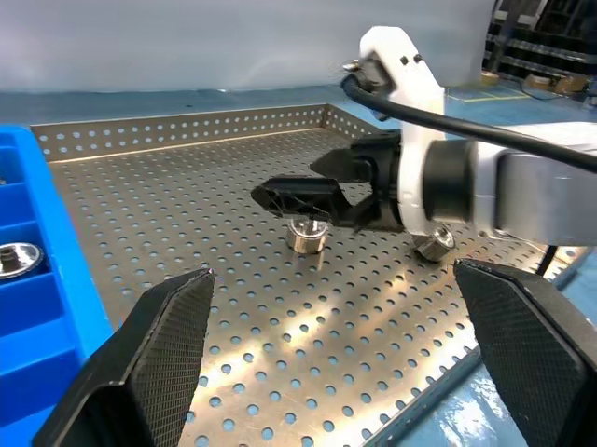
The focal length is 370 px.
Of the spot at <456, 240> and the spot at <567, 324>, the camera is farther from the spot at <456, 240>.
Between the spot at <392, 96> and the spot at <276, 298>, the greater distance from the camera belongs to the spot at <276, 298>.
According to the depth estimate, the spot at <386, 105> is 16.6 cm from the camera.
